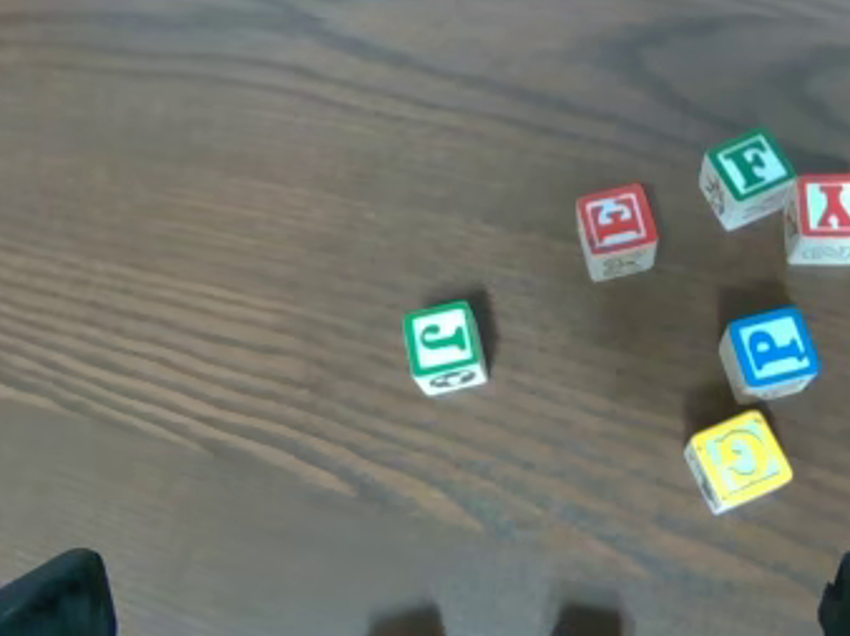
claw tip to the picture block at (614, 212) distance: 28.9 cm
